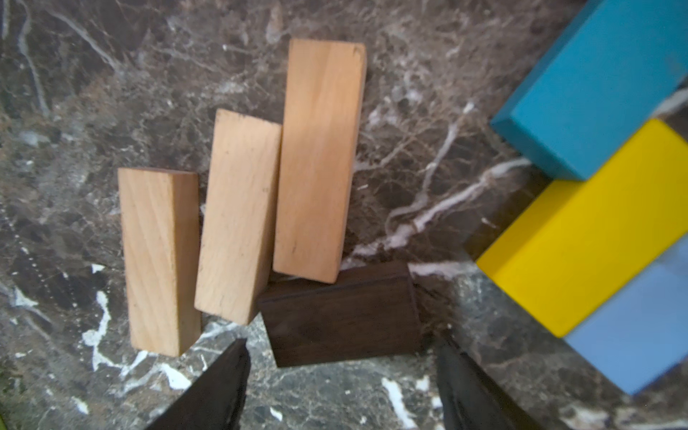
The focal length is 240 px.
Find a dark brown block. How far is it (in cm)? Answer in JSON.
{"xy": [341, 314], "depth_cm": 9.0}
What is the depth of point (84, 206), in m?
0.117
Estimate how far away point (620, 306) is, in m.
0.075
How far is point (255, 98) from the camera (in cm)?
9.5
